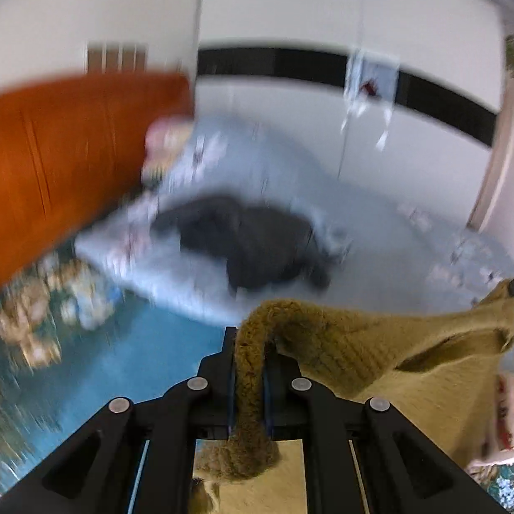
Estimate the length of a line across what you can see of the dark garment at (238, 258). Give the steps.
Real span ≈ 22.6 cm
Edge pixels: (231, 288), (252, 205)
Apparent span = √((252 - 231)² + (288 - 205)²) = 86 px
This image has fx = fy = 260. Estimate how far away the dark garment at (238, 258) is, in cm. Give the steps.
Distance from the camera = focal length · real span / apparent span = 260 · 22.6 / 86 = 68.3 cm
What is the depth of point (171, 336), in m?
0.536
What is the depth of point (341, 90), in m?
1.115
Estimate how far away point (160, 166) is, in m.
1.056
